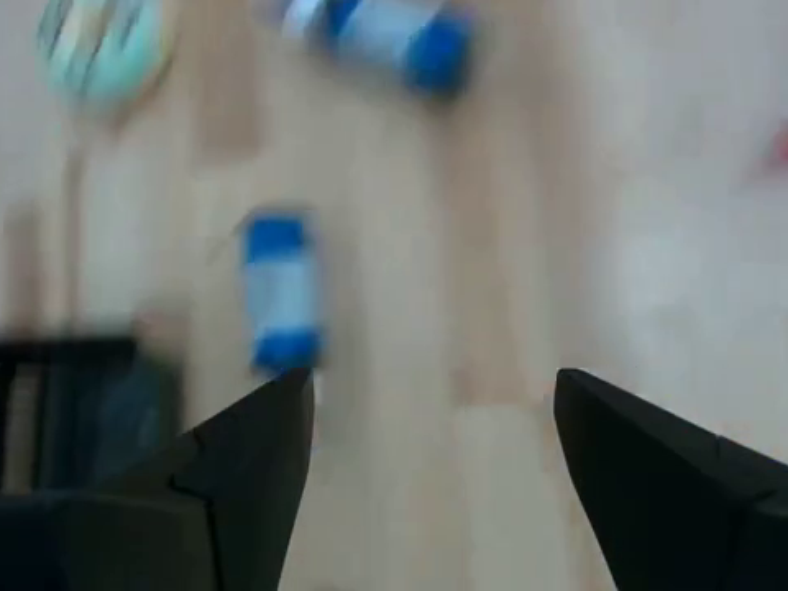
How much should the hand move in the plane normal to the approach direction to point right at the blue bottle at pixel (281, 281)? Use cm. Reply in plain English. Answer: The alignment correction needed for the blue bottle at pixel (281, 281) in the tool frame is 6.1 centimeters to the left and 2.6 centimeters down.
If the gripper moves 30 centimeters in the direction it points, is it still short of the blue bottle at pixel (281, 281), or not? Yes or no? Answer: no
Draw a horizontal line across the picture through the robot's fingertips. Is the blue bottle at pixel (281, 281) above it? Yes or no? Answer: Yes.
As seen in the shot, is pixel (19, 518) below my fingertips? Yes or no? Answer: Yes.
